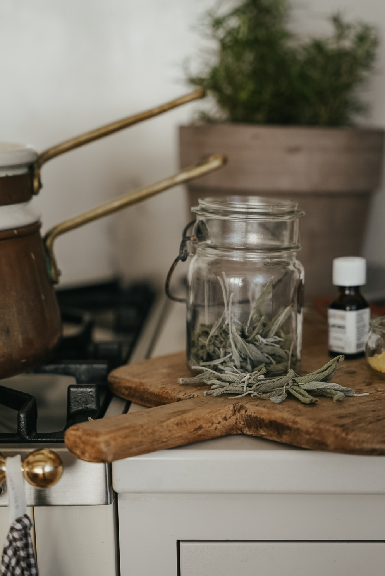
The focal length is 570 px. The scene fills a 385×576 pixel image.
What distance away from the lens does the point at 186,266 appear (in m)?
1.07

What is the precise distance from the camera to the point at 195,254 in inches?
22.6

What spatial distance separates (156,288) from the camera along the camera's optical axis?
1109 mm

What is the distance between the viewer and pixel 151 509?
45 centimetres

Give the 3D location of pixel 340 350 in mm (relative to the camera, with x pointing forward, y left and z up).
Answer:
(601, -156, -66)

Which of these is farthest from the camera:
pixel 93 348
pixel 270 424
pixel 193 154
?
pixel 193 154

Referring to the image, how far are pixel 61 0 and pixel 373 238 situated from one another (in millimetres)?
690

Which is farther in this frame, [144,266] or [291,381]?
[144,266]

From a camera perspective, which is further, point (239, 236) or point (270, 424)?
point (239, 236)

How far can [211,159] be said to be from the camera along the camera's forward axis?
1.96ft

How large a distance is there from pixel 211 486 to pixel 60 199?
76 cm

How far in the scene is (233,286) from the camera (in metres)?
0.53

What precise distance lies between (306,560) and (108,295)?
624mm

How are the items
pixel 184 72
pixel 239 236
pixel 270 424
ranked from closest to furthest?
pixel 270 424 → pixel 239 236 → pixel 184 72

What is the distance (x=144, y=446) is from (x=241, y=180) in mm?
483

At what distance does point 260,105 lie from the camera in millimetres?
847

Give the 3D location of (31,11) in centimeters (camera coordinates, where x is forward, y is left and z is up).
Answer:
(99, 28, 48)

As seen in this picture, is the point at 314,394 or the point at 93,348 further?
the point at 93,348

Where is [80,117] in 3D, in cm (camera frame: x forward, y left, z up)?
(104, 20, 31)

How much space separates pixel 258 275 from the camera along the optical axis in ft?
1.75

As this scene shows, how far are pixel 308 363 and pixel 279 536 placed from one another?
0.19 metres

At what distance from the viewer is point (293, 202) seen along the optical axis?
1.82ft

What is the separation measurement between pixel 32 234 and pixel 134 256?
1.87 feet
